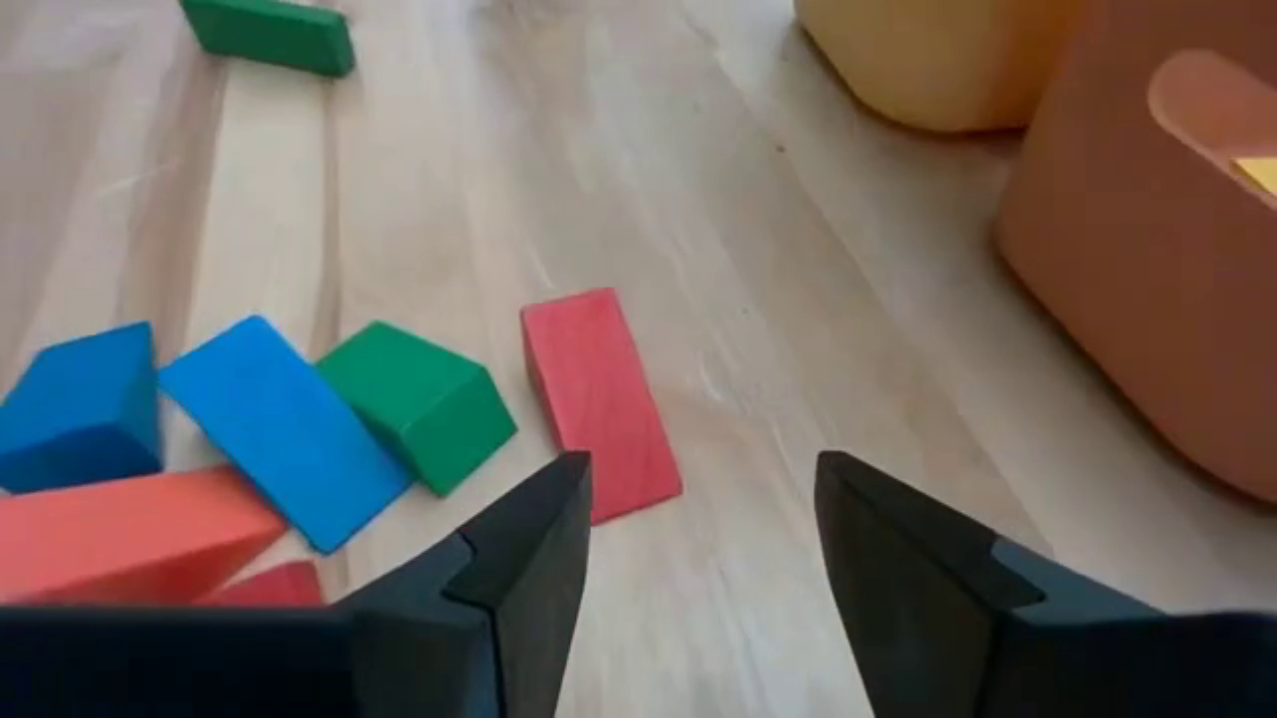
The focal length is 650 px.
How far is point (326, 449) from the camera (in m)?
0.173
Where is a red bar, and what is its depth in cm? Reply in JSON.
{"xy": [579, 342], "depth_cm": 18.8}
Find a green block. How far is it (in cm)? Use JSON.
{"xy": [424, 397], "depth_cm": 17.2}
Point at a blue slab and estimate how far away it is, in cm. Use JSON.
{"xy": [268, 409], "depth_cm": 17.0}
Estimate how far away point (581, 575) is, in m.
0.096
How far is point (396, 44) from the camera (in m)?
0.324
